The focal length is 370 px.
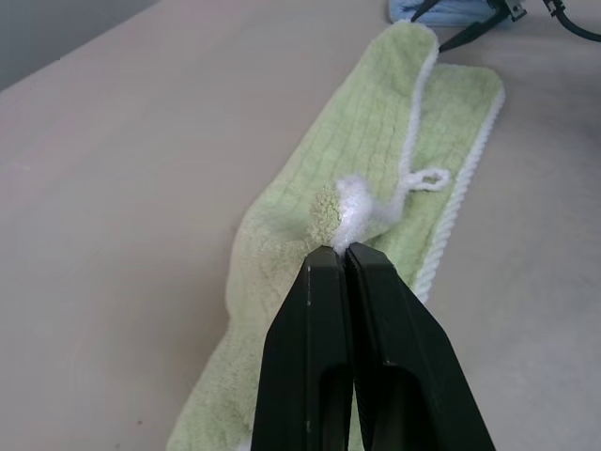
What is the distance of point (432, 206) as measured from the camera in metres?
0.268

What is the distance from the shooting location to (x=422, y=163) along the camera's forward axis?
28.8 centimetres

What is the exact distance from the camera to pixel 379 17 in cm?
45.4

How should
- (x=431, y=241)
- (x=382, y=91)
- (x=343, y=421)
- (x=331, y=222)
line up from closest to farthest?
(x=343, y=421) → (x=331, y=222) → (x=431, y=241) → (x=382, y=91)

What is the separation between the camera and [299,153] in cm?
30.9

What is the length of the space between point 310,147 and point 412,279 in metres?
0.139

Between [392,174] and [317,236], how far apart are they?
7.71 inches

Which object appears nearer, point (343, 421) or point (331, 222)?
point (343, 421)

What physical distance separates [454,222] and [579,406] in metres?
0.126

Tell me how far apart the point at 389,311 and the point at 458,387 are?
1.6 cm

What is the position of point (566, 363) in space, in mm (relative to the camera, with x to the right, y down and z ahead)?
(149, 77, 206)

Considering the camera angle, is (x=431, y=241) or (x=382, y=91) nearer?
(x=431, y=241)

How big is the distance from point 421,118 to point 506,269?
14.9cm

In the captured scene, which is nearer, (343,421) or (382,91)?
(343,421)

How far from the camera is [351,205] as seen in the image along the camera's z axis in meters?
0.097

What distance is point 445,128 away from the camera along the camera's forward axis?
0.314 meters

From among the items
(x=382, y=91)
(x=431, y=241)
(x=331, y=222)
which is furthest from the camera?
(x=382, y=91)

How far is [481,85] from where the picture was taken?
0.350m

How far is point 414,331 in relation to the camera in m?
0.064

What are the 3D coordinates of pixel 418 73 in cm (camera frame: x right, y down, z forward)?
(10.9, -14.3, 34.5)

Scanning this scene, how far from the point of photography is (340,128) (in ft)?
1.050

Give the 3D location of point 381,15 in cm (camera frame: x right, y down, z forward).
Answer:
(9.9, -26.2, 45.7)

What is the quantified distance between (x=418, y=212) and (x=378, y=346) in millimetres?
216
